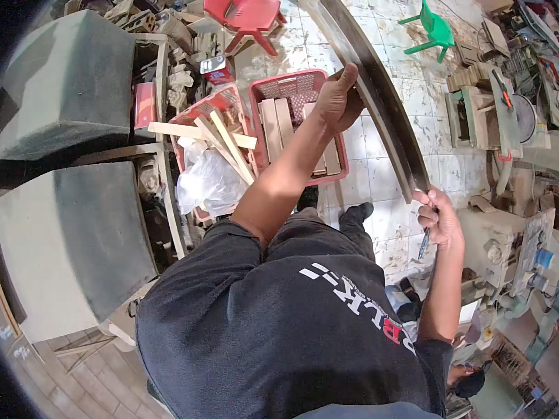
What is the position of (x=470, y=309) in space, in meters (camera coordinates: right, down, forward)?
(1.287, 0.698, 0.920)

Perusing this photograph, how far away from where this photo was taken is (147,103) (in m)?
0.728

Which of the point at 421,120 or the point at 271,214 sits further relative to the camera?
the point at 421,120

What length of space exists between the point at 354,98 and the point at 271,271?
0.311m

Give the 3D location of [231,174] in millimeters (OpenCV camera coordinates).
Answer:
(-178, -128, 779)

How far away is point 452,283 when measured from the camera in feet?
1.033

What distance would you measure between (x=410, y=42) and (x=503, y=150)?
1166 millimetres

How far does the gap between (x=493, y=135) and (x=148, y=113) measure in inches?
80.06

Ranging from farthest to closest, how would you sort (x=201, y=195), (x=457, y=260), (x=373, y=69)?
(x=201, y=195)
(x=457, y=260)
(x=373, y=69)

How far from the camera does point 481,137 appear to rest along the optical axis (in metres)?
0.908

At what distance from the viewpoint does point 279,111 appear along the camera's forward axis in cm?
111.5

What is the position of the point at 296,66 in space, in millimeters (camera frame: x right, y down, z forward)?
(91, -988, 1249)

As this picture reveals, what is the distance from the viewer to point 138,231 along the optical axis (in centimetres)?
66.2

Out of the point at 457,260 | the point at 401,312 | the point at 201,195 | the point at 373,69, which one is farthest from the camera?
the point at 401,312

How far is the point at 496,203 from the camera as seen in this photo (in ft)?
4.056

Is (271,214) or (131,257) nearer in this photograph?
(271,214)

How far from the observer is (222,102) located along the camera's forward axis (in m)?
0.888

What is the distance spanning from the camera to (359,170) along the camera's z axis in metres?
1.353

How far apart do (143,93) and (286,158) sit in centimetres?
85.6

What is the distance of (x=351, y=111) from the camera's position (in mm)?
338

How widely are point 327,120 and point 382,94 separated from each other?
11.0 cm

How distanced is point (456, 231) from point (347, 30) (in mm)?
438
